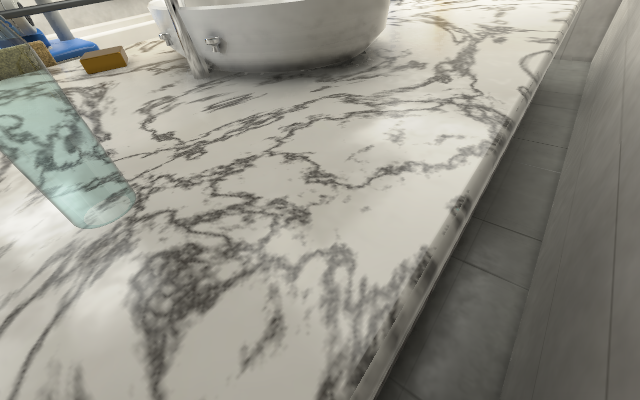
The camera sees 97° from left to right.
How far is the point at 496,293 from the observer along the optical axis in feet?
3.716

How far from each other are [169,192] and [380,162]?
24.7 cm

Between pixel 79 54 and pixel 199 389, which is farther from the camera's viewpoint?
pixel 79 54

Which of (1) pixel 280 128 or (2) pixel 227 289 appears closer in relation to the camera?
(2) pixel 227 289

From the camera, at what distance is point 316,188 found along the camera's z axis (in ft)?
0.997

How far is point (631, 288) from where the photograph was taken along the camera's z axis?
0.445 meters

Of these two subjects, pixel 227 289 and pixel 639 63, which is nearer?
pixel 227 289

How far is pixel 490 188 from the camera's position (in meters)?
1.587

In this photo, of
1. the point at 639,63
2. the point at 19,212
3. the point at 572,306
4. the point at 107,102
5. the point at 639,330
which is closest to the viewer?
the point at 19,212

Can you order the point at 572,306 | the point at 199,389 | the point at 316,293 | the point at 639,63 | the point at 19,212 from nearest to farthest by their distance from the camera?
the point at 199,389 < the point at 316,293 < the point at 19,212 < the point at 572,306 < the point at 639,63

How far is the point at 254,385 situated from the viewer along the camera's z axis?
170mm

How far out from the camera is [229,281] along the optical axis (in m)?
0.227

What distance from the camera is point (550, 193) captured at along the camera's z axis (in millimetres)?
1511

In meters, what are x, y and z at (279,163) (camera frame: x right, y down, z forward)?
(-0.050, -0.045, 0.347)

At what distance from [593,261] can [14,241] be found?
0.996 m

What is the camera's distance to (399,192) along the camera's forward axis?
286 mm

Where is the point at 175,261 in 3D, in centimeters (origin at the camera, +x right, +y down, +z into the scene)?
(-12.7, 5.4, 24.8)

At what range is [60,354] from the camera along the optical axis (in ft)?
0.645

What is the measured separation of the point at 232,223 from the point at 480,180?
0.847ft

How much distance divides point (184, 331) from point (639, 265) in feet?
2.158

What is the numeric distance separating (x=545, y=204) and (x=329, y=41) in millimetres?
1514

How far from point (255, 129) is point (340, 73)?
250 millimetres

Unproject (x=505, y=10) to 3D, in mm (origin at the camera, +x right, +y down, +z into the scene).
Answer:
(546, -558, 829)
